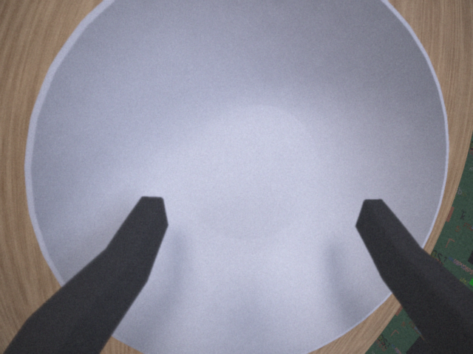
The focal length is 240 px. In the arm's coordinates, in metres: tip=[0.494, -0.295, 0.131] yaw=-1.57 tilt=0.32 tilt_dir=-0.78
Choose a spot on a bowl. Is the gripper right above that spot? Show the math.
Bowl: pixel (238, 161)
Where the gripper would land: (242, 184)
Error right in the picture: about -0.002 m
Error up in the picture: about 0.012 m
Picture right, in the arm's axes = (cos(yaw), sin(yaw)) = (cos(-1.57), sin(-1.57)) = (0.001, -1.000)
Picture up, in the arm's axes = (-sin(yaw), cos(yaw)) = (1.000, 0.001)
Move = error right * picture right + error up * picture up = -0.002 * (0.001, -1.000) + 0.012 * (1.000, 0.001) = (0.012, 0.002) m
New position = tip + move = (0.494, -0.295) + (0.012, 0.002) = (0.506, -0.293) m
Length of the move = sqrt(0.012^2 + 0.002^2) = 0.012 m
Lined up (within 0.02 m)? 0.012 < 0.02, so yes
